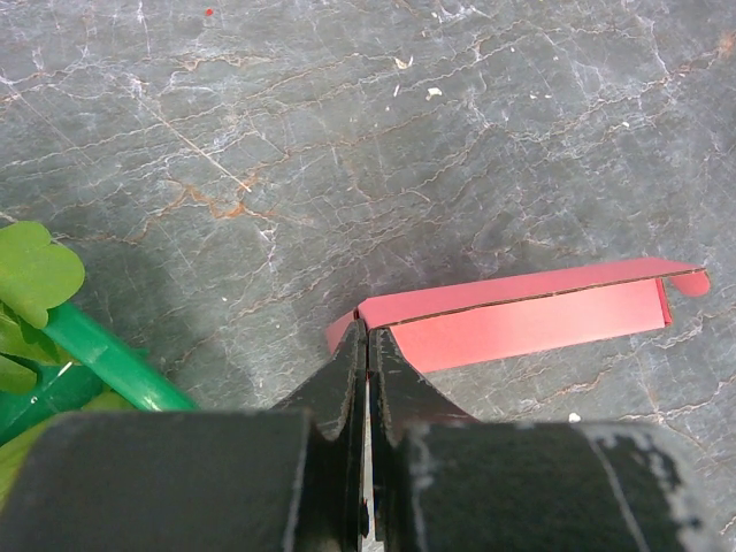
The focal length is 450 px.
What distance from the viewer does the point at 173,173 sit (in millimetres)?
226

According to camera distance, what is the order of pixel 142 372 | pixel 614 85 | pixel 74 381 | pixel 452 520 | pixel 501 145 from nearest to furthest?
pixel 452 520
pixel 142 372
pixel 74 381
pixel 501 145
pixel 614 85

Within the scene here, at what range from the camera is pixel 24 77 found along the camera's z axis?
8.60 inches

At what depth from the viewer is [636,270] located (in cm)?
17.2

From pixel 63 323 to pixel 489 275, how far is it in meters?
0.198

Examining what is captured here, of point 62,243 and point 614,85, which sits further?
point 614,85

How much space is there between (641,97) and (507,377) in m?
0.209

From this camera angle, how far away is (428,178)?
254mm

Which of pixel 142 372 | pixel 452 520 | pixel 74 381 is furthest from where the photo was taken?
pixel 74 381

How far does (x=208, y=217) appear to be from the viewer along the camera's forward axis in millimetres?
226

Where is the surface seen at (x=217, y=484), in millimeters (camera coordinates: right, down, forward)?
(-12, 16, 34)

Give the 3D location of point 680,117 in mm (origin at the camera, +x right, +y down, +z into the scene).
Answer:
(205, -107, 300)

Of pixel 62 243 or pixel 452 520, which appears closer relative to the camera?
pixel 452 520

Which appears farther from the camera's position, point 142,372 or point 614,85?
point 614,85

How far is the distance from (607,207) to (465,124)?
0.337 feet

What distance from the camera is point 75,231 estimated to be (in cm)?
21.2

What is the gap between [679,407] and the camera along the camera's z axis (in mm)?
265

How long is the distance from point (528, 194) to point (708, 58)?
185 millimetres

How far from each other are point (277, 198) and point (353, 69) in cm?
8.9

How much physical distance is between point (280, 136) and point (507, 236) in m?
0.138

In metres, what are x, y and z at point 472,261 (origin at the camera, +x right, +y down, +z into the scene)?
(0.054, -0.009, 0.252)

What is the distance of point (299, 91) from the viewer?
24.7 centimetres

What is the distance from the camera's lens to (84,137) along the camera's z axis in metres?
0.220
